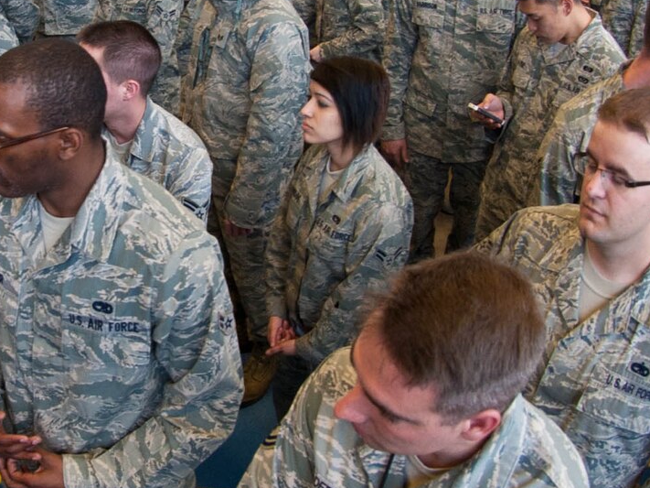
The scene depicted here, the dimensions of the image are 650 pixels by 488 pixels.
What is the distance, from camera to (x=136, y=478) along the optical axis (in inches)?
99.3

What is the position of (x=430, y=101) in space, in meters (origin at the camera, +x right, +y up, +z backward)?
(0.49, 0.71, -5.18)

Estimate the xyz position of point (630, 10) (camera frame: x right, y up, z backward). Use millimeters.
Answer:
(1685, 1343, -6191)

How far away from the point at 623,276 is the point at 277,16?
71.8 inches

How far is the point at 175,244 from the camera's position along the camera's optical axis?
2.37 m

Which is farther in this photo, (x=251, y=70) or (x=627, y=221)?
(x=251, y=70)

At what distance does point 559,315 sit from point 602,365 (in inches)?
6.2

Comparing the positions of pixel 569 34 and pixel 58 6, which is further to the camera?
pixel 58 6

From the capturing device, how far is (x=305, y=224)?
11.7 ft

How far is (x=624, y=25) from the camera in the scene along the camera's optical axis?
6220 millimetres

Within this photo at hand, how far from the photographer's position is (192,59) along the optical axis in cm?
494

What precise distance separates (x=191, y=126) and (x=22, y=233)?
9.14 ft

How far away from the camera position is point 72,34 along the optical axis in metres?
6.25

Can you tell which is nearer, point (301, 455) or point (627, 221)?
point (301, 455)

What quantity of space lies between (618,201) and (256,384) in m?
2.35

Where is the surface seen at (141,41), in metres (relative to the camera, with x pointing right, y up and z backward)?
(-0.61, 0.67, -3.29)

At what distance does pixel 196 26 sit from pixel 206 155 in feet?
5.24

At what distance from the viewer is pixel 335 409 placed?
2000 millimetres

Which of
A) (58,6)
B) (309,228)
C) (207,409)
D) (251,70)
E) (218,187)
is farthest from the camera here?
(58,6)

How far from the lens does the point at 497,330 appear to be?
1.81m

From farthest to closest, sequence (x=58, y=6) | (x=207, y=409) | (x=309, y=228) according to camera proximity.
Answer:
(x=58, y=6) > (x=309, y=228) > (x=207, y=409)

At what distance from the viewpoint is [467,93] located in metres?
5.11

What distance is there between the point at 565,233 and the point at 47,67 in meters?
1.47
